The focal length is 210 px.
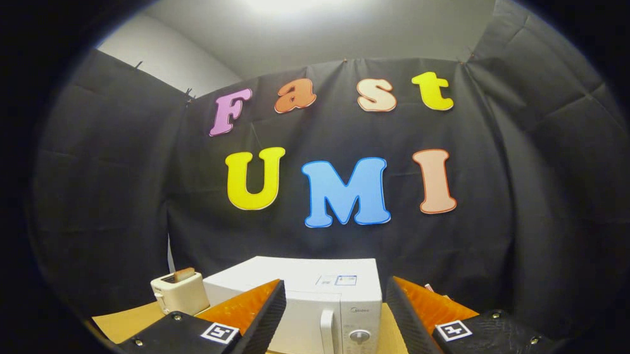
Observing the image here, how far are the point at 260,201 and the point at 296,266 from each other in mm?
430

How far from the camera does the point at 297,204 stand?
839mm

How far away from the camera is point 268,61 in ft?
6.712

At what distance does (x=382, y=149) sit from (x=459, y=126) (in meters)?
0.383

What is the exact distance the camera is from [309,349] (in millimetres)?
310

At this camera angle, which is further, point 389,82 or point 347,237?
point 389,82

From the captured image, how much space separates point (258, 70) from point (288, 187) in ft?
7.091

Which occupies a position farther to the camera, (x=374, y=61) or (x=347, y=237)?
(x=374, y=61)

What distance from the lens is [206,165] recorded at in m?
1.018

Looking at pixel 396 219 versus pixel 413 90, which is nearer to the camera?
pixel 396 219

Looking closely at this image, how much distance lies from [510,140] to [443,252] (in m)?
0.604

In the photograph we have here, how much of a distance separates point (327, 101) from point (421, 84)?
0.471 metres

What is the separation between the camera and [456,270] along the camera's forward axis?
23.04 inches

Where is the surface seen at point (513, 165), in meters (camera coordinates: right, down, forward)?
(0.757, -0.087, 0.526)

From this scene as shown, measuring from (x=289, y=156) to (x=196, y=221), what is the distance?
638 mm

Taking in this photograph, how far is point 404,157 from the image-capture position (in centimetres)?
77.1

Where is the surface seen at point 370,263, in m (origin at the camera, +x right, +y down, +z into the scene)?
(0.152, 0.278, 0.519)

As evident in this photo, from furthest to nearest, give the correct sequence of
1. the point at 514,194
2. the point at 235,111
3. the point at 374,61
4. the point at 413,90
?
the point at 235,111 → the point at 374,61 → the point at 413,90 → the point at 514,194

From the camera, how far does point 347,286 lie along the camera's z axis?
1.207 ft

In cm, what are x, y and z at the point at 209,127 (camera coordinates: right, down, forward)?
(-62.0, -34.7, 108.5)

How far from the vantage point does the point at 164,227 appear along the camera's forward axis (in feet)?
3.166

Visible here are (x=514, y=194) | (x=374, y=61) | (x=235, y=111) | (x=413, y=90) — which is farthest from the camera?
(x=235, y=111)

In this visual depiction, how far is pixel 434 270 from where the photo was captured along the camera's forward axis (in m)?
0.625
